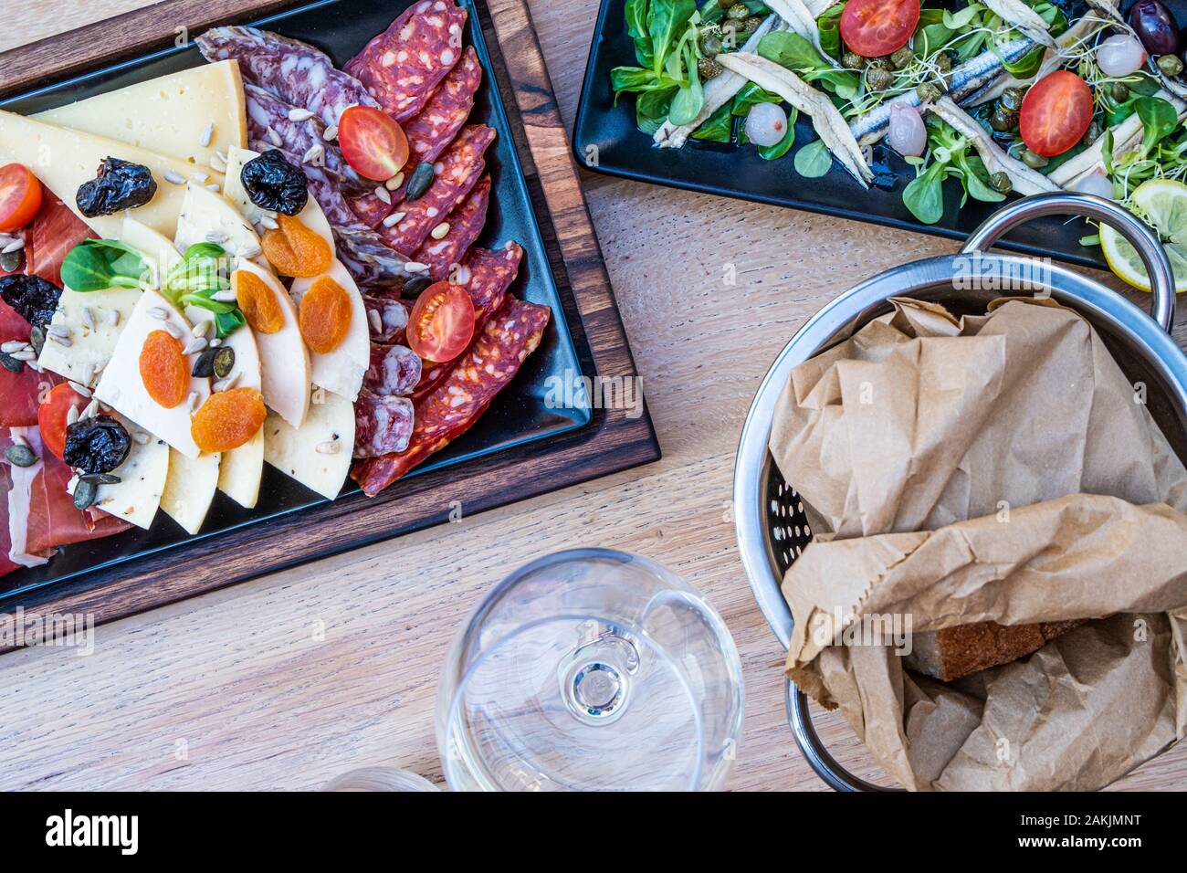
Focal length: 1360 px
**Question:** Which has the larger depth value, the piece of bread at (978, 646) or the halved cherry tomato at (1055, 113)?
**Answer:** the halved cherry tomato

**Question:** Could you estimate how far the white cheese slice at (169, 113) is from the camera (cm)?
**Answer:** 48.7 cm

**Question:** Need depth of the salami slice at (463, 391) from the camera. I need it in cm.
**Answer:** 48.6 cm

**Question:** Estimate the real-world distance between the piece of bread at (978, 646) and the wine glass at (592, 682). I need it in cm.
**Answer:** 13.1 cm

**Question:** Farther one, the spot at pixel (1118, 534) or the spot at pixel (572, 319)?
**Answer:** the spot at pixel (572, 319)

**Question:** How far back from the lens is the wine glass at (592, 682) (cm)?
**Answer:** 46.7 cm

